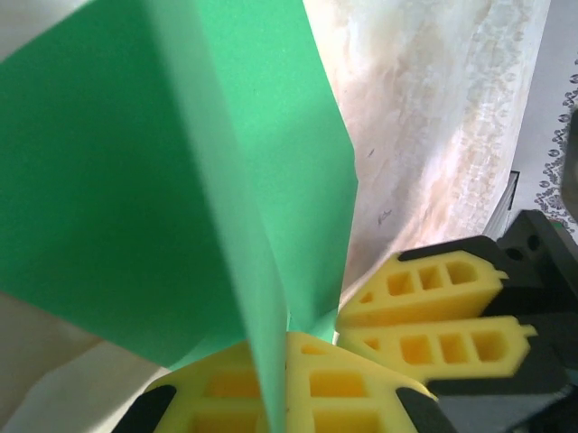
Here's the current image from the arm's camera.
Question: Which is the more faraway one, the surface at <54, 206> or the surface at <165, 287>? Answer in a sentence.
Answer: The surface at <165, 287> is the more distant one.

Question: So how far away from us is the surface at <299, 339> in this picture in cm? Tell me briefly.
Answer: Roughly 8.5 cm from the viewpoint.

Question: What's the z-distance of the surface at <116, 355> from the camera in cm? Answer in a sentence.
Answer: That's 8.0 cm.

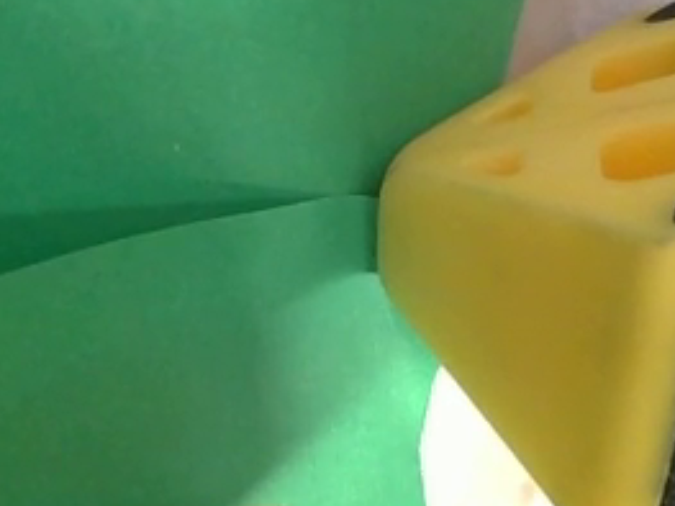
Question: Which is the more faraway one, the surface at <470, 440> or the surface at <101, 206>? Answer in a sentence.
Answer: The surface at <470, 440> is the more distant one.

Question: So how far away from us is the surface at <319, 342> in this picture in cm? Tell me briefly.
Answer: Roughly 10.4 cm from the viewpoint.

Question: What's the z-distance of the surface at <368, 427> from the camera in cm? Answer in a sentence.
Answer: That's 11.4 cm.

